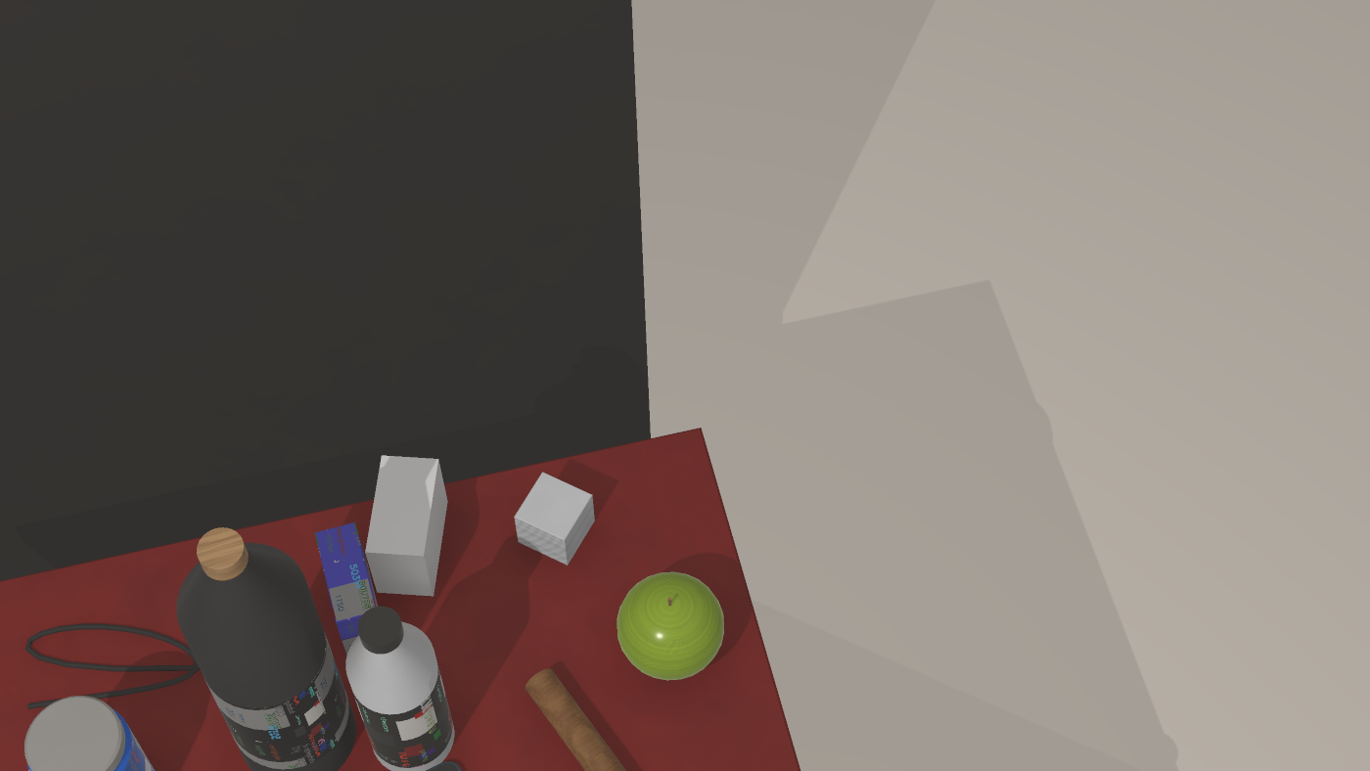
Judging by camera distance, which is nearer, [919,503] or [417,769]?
[417,769]

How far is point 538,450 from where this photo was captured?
7.535ft

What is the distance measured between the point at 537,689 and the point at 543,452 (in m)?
0.673

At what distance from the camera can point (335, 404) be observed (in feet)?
6.972

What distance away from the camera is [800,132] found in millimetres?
2941

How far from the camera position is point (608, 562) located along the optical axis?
1.731m

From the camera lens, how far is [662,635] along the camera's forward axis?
162.1 cm

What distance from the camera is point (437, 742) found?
5.293 feet

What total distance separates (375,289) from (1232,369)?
1.235m

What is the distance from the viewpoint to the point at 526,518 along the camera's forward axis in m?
1.701

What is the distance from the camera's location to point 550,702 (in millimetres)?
1644

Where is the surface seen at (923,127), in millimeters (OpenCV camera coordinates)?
(321, -347, 2943)

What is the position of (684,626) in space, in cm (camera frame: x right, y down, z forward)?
(0.0, 17.9, 162.3)

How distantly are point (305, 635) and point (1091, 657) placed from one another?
1.308 meters

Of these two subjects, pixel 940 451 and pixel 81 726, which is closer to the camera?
pixel 81 726

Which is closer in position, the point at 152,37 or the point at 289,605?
the point at 289,605

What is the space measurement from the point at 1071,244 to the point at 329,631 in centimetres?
143.2
